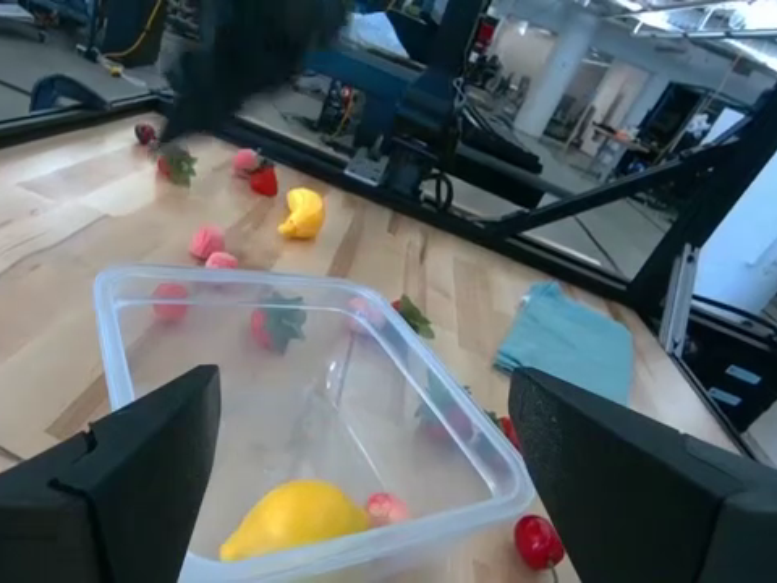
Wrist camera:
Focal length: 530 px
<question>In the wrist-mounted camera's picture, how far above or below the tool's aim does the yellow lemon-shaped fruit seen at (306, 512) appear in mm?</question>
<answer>I'd say 95 millimetres down.</answer>
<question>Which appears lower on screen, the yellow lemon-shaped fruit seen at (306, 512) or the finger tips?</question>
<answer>In the photo, the yellow lemon-shaped fruit seen at (306, 512) appears lower than the finger tips.</answer>
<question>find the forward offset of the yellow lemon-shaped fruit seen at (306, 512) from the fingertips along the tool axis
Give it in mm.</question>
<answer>About 69 millimetres, forward only.</answer>
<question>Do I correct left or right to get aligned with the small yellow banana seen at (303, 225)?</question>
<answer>I'd say left.</answer>
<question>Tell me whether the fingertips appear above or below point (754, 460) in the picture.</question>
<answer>The fingertips appear above point (754, 460) in the picture.</answer>
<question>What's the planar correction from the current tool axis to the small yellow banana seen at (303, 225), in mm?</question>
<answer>The gripper should go 29 millimetres left and 60 millimetres down.</answer>
